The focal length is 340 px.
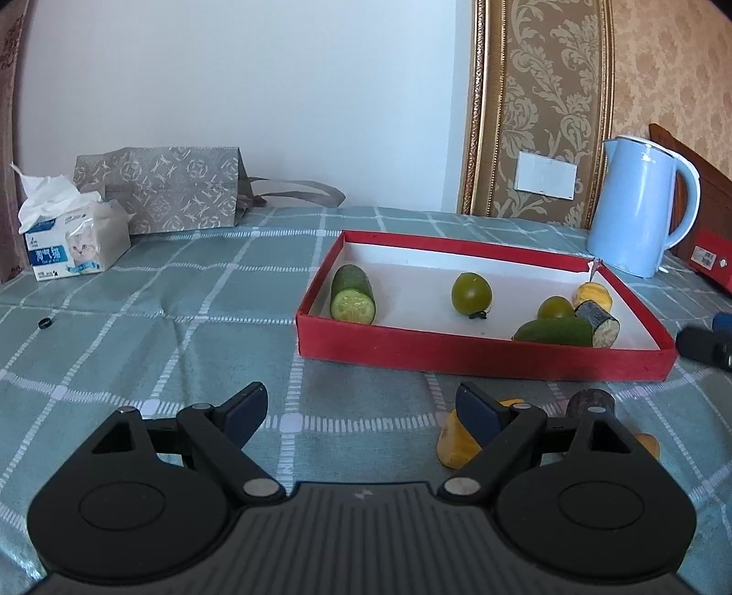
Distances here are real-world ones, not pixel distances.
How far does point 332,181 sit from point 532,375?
64.4cm

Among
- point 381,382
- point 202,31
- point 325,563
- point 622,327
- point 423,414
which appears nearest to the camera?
point 325,563

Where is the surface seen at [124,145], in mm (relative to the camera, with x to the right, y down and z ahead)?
(-581, -390, 620)

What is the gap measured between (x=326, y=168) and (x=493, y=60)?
44.4 centimetres

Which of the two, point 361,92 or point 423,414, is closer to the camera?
point 423,414

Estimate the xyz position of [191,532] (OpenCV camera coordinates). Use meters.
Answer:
(-0.029, 0.039, 0.043)

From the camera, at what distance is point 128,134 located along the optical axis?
610 millimetres

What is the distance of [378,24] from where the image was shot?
0.56m

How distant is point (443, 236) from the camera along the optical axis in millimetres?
494

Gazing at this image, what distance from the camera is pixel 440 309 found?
29.4 centimetres

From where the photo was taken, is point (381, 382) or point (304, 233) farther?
point (304, 233)

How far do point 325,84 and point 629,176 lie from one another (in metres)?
0.62

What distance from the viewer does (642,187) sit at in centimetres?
39.6

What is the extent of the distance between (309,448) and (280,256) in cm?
26.3

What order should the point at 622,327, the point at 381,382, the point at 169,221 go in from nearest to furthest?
the point at 381,382
the point at 622,327
the point at 169,221

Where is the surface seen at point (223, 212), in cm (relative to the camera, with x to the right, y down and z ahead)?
(-19.3, -12.9, 43.9)

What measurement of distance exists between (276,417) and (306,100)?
687mm

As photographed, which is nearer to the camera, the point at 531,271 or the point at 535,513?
the point at 535,513

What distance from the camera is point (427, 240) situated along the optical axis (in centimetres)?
36.8

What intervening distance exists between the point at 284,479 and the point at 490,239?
45.5 cm

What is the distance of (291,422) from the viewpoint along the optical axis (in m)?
0.18

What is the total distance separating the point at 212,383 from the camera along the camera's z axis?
0.652ft

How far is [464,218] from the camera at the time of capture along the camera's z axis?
59.9cm
